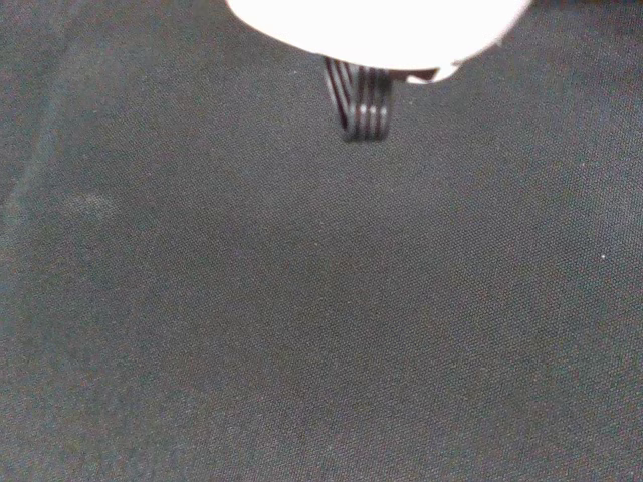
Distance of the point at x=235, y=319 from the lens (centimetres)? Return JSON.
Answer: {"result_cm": 19.2}
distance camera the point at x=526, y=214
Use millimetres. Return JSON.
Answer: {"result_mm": 188}
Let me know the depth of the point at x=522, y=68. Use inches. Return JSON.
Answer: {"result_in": 7.8}
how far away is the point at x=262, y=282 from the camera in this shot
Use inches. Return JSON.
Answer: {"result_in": 7.6}
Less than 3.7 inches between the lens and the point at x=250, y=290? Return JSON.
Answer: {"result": false}
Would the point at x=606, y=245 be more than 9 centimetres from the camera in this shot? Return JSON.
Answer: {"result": true}
